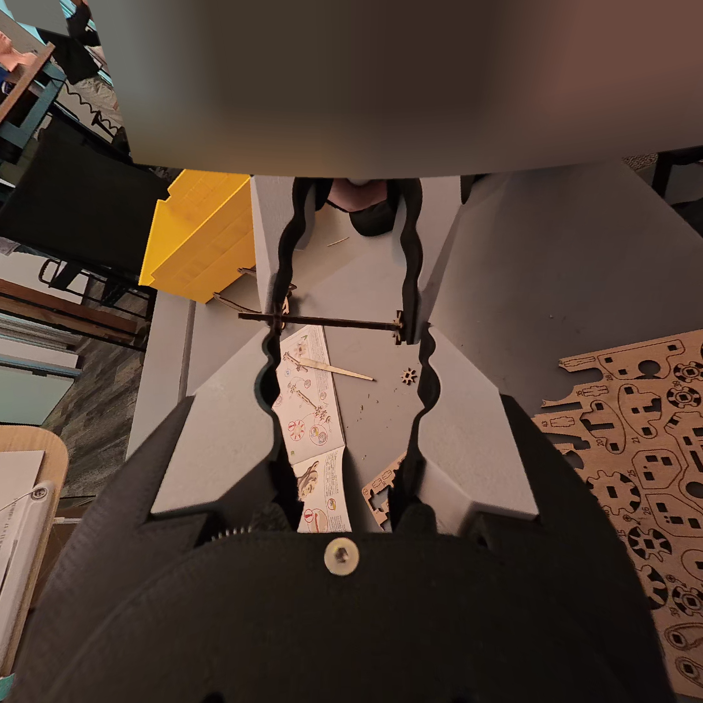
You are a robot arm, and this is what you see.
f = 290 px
(1) distance camera the yellow bin located at x=201, y=243
Options: 0.23 m | 0.42 m | 0.75 m
Solution: 0.42 m
(2) What's the camera's distance to the grey worktop located at x=532, y=266?
Options: 0.23 m | 0.13 m
Solution: 0.23 m
(3) For pixel x=42, y=186 and the loose small gear located at x=409, y=376, whose distance to the camera is larger?
Options: the loose small gear located at x=409, y=376 | pixel x=42, y=186
Solution: pixel x=42, y=186
(4) Estimate the distance that separates the loose small gear located at x=409, y=376 and pixel x=385, y=288.
Options: 0.10 m | 0.07 m
Solution: 0.10 m
(5) Is it the case that pixel x=373, y=472 is closer to the camera than pixel x=5, y=260?
Options: No | Yes
Solution: Yes
